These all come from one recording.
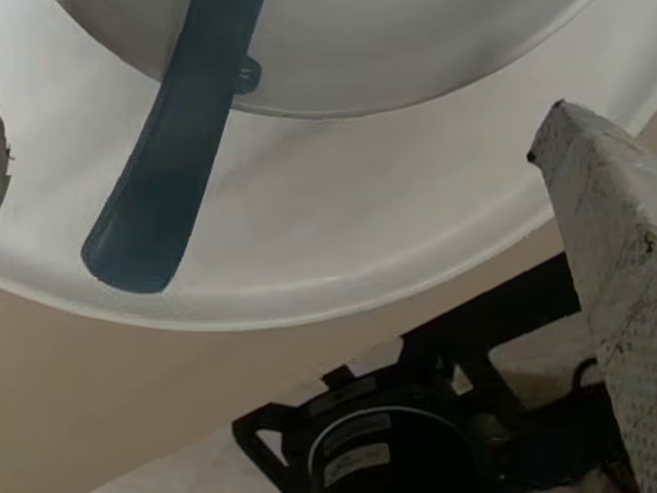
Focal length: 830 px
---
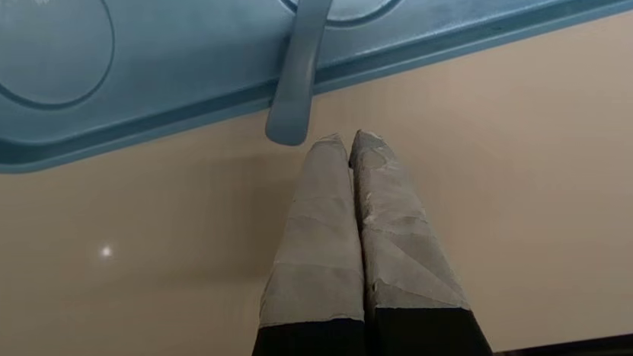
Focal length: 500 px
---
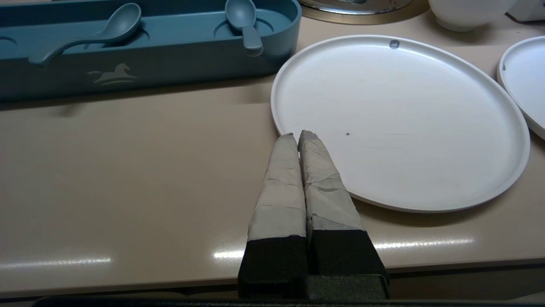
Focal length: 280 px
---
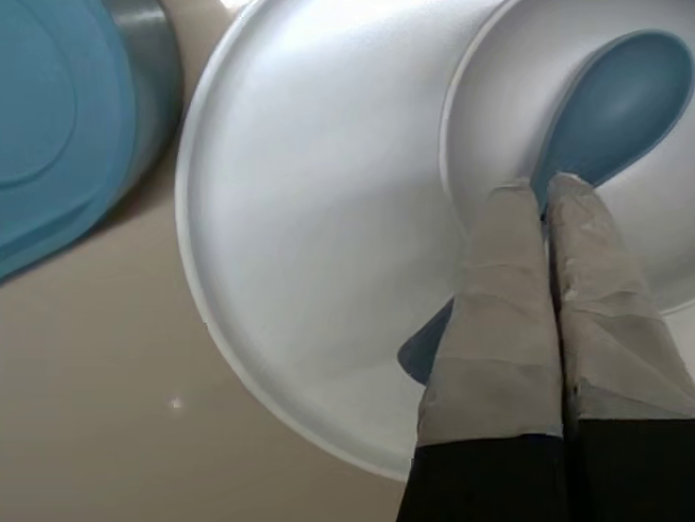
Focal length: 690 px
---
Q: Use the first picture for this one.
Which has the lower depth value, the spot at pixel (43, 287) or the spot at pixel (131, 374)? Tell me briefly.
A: The spot at pixel (43, 287), by the look of it.
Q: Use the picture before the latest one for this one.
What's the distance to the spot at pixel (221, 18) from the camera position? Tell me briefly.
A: It's about 370 mm away.
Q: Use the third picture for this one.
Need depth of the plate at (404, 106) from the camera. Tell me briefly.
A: About 294 mm from the camera.
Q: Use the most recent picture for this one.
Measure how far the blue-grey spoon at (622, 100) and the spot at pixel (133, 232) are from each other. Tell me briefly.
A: Around 197 mm.
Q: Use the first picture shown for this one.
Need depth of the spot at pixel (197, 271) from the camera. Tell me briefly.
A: Its depth is about 260 mm.
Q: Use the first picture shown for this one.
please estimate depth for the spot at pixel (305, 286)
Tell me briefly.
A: 266 mm, roughly.
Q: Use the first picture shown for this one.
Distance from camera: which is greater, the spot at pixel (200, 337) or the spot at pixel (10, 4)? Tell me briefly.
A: The spot at pixel (200, 337) lies farther out.
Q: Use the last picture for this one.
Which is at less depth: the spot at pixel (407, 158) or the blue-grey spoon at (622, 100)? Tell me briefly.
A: The blue-grey spoon at (622, 100) is in front.
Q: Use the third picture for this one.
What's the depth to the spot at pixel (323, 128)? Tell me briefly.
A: Roughly 274 mm from the viewpoint.
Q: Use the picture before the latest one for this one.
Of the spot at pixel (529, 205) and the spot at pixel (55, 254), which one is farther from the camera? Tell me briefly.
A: That's the spot at pixel (529, 205).
